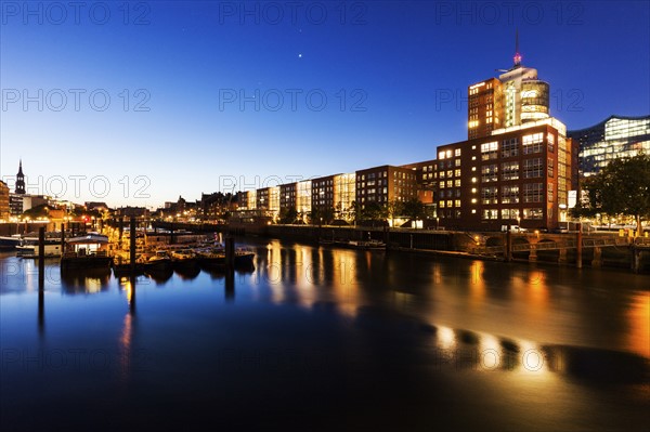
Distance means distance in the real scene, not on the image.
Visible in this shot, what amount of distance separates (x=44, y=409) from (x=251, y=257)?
39934mm

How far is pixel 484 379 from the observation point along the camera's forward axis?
15438 mm

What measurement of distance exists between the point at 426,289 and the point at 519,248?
3001 centimetres

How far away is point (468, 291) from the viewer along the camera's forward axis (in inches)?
1369

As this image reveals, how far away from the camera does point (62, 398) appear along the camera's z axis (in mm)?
14266

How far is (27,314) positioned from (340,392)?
26701 millimetres

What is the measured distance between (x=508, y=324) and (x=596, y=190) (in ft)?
183

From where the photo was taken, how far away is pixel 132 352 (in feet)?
64.2

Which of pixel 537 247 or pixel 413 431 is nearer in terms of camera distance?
pixel 413 431

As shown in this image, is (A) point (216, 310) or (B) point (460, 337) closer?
(B) point (460, 337)

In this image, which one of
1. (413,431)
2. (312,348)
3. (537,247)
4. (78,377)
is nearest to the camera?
(413,431)

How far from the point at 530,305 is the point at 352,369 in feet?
66.4

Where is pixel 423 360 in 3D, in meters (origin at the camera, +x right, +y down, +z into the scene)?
(5.02, 7.38, 17.84)

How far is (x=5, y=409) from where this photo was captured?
13461 mm

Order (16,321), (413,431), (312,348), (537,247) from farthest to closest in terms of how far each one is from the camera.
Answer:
(537,247) > (16,321) > (312,348) > (413,431)

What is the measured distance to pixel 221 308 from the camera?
29.6 meters

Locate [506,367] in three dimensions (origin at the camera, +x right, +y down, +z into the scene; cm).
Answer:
(875, 732, 1680)

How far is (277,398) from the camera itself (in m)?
14.1

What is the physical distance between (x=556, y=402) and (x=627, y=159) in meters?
67.0

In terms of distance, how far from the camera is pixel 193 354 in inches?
754

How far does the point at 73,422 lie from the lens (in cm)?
1259

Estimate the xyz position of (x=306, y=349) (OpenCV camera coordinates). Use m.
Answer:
(-1.08, 7.59, 19.84)

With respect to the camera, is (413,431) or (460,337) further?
(460,337)
